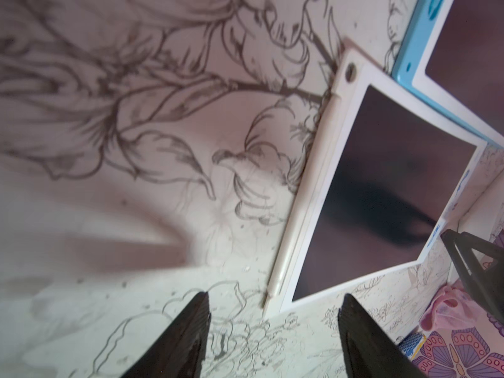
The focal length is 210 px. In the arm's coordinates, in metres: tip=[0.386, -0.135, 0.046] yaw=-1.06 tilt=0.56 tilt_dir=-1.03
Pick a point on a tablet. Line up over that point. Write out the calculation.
Tablet: at (478, 51)
Spot straight below the gripper: (245, 255)
Offset right in the image ≈ 0.185 m
Offset up in the image ≈ 0.101 m
Image right, in the arm's axes = (cos(yaw), sin(yaw)) = (cos(-1.06), sin(-1.06)) = (0.489, -0.872)
Image up, in the arm's axes = (-sin(yaw), cos(yaw)) = (0.872, 0.489)
Move = offset right · image right + offset up · image up = 0.185 · (0.489, -0.872) + 0.101 · (0.872, 0.489) = (0.179, -0.112) m
Target = tip + move = (0.386, -0.135) + (0.179, -0.112) = (0.565, -0.247) m
Length of the move = √(0.179² + (-0.112)²) = 0.211 m
Lined up to begin with (within 0.02 m)? 0.211 ≥ 0.02, so no
